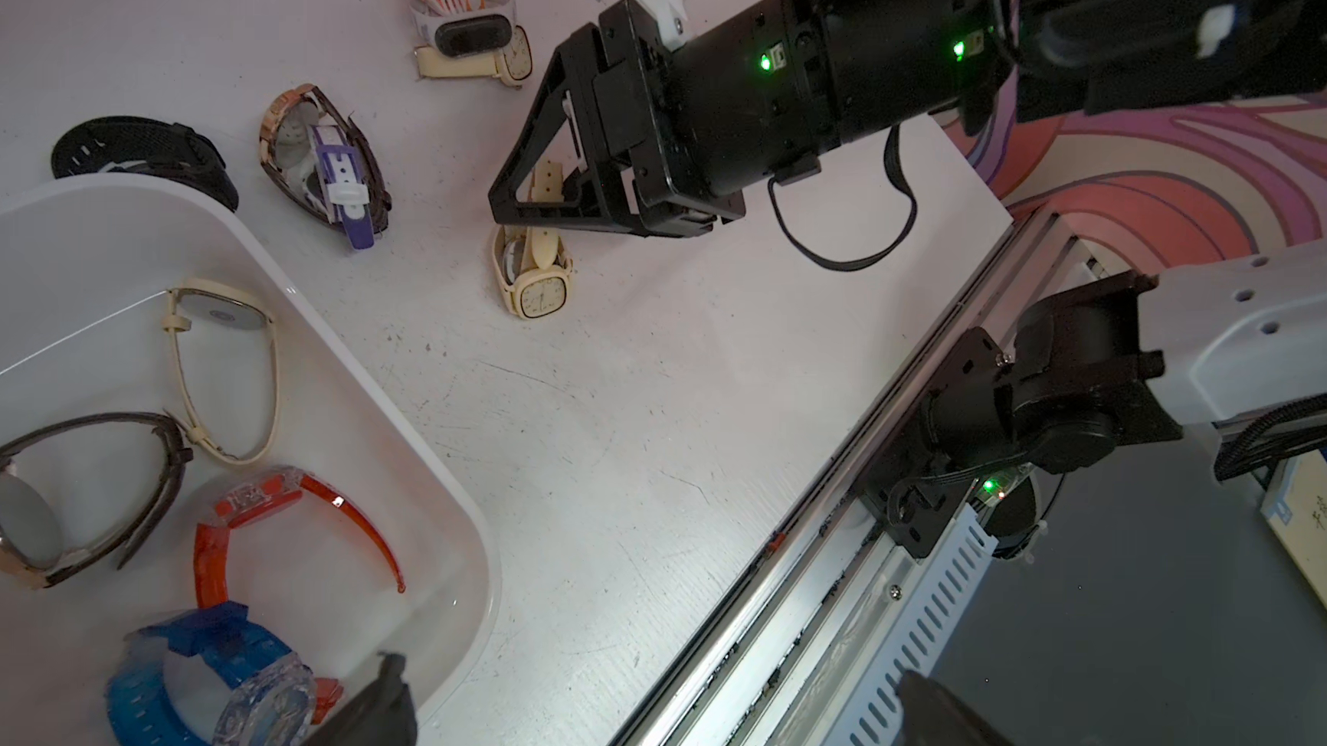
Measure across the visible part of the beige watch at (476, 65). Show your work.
Physical size ≈ 7.2 cm
Endpoints: (424, 77), (531, 53)
Apparent size = √((531 - 424)² + (77 - 53)²) = 110 px
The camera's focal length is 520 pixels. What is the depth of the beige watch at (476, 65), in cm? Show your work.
Depth = focal length × physical size / apparent size = 520 × 7.2 / 110 = 34.0 cm
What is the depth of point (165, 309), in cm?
25.6
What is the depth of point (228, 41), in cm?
30.0
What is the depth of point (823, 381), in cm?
38.2
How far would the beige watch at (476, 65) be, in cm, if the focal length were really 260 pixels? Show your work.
Depth = focal length × physical size / apparent size = 260 × 7.2 / 110 = 17.0 cm
